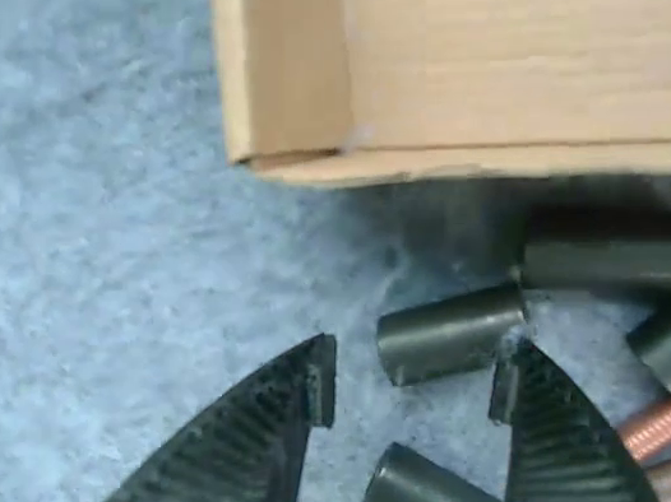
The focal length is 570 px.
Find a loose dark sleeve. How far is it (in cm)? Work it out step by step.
Pixel: (453, 334)
Opposite edges: (379, 355), (524, 317)
Apparent size = sqrt((524 - 379)**2 + (355 - 317)**2) = 150 px
Actual size ~ 3.4 cm
Depth = focal length * actual size / apparent size = 570 * 3.4 / 150 = 12.9 cm
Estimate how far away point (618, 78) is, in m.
0.12
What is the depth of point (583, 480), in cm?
8.5
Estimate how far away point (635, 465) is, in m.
0.09
